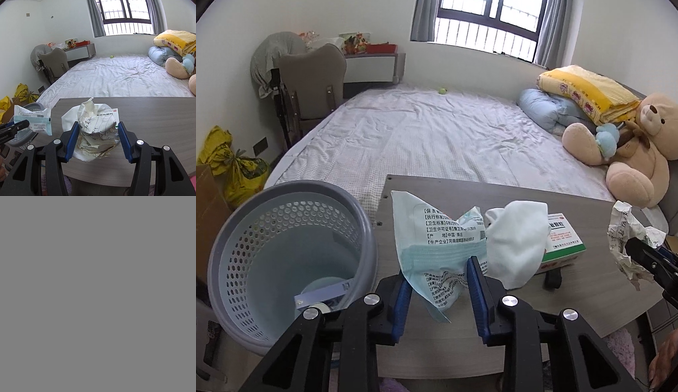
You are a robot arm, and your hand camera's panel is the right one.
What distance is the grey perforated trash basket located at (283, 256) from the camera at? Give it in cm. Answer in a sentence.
I'd say 30.9 centimeters.

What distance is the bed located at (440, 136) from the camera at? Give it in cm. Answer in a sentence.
I'd say 73.7 centimeters.

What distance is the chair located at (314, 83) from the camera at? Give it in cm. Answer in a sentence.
I'd say 90.9 centimeters.

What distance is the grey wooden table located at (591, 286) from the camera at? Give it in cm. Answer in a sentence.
I'd say 22.4 centimeters.

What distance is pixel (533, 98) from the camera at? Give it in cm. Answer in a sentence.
I'd say 127.1 centimeters.

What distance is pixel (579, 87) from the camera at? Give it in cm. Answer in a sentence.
I'd say 90.3 centimeters.

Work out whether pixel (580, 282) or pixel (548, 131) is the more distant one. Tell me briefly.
Pixel (548, 131), I'd say.

